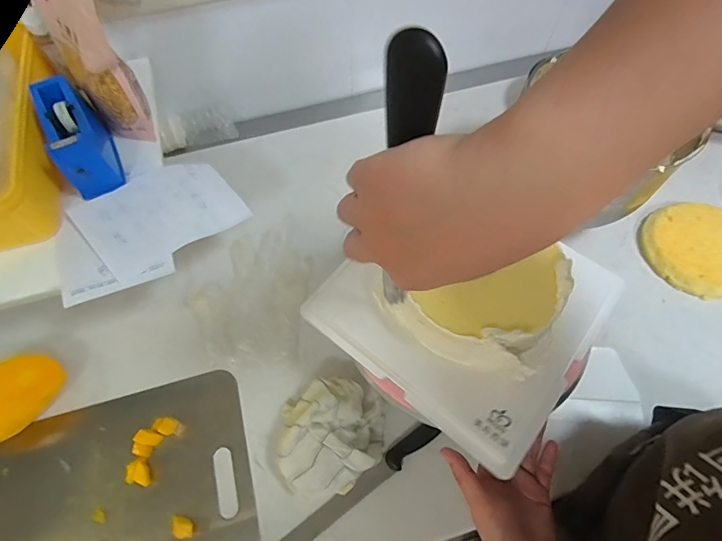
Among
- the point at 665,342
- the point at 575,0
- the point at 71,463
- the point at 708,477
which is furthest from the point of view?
the point at 575,0

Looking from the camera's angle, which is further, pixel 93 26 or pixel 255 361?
pixel 255 361

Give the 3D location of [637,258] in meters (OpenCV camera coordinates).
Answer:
(0.450, -0.019, 0.680)

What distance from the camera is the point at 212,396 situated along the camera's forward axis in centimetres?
58.1

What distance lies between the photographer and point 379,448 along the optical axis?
549 mm

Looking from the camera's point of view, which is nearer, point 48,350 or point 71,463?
point 71,463

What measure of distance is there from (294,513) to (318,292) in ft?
0.92

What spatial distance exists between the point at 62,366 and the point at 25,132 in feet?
1.03

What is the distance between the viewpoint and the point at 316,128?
2.614 ft

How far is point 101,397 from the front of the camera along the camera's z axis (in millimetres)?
589

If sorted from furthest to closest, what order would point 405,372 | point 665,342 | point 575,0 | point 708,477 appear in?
point 575,0 → point 665,342 → point 405,372 → point 708,477

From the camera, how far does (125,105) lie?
0.54 m

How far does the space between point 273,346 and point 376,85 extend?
580mm

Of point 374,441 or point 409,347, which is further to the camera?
point 374,441

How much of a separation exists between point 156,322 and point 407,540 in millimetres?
456

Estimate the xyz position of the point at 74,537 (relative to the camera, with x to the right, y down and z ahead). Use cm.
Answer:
(-34.8, 32.5, 50.9)

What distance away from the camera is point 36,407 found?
0.55 metres

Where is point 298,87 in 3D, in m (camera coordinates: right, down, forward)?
(-0.128, -0.374, 0.851)

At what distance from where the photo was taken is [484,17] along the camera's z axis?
83.0cm

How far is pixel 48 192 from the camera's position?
52.8cm

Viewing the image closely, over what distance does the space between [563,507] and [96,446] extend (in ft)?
1.96

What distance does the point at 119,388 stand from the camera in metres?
0.59

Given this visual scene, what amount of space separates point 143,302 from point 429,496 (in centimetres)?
48.9
